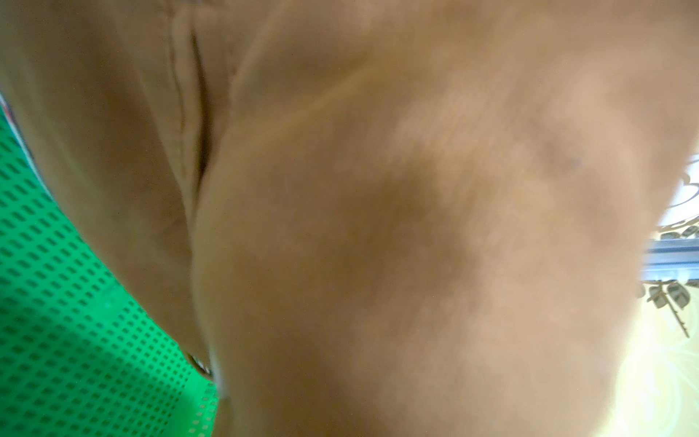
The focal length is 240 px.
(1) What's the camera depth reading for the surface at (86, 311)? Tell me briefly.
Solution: Close to 19.6 centimetres.
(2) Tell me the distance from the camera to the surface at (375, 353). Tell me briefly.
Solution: 6.1 centimetres.
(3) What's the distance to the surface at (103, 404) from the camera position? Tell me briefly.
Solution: Approximately 20.7 centimetres.
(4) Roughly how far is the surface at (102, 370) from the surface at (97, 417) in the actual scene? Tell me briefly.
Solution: Roughly 3.5 centimetres in a straight line.
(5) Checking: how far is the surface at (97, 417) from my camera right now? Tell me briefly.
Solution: Estimated at 20.2 centimetres.
